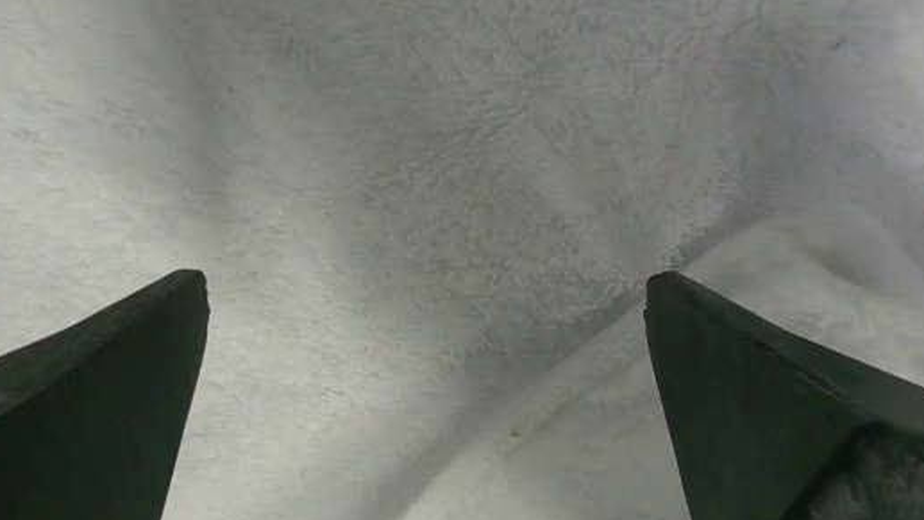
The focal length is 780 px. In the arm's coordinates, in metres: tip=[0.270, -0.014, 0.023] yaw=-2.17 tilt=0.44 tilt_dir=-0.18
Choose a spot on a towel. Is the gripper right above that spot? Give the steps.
Towel: pixel (413, 41)
Spot straight below the gripper: (447, 222)
Gap right in the picture ≈ -0.007 m
Gap up in the picture ≈ 0.040 m
Picture right, in the arm's axes = (cos(yaw), sin(yaw)) = (cos(-2.17), sin(-2.17)) = (-0.564, -0.826)
Picture up, in the arm's axes = (-sin(yaw), cos(yaw)) = (0.826, -0.564)
Move = gap right · picture right + gap up · picture up = -0.007 · (-0.564, -0.826) + 0.040 · (0.826, -0.564) = (0.037, -0.017) m
Target = tip + move = (0.270, -0.014) + (0.037, -0.017) = (0.307, -0.031) m
Distance to move = √(0.037² + (-0.017)²) = 0.041 m
Lined up (within 0.02 m)? 0.041 ≥ 0.02, so no
